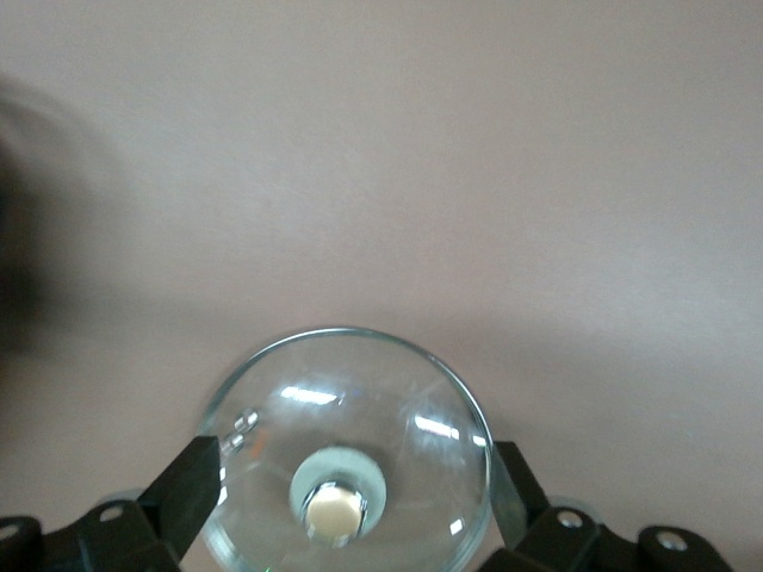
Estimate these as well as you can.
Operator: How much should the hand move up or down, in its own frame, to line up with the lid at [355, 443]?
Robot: down 7.9 cm
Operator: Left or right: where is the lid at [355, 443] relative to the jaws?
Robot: left
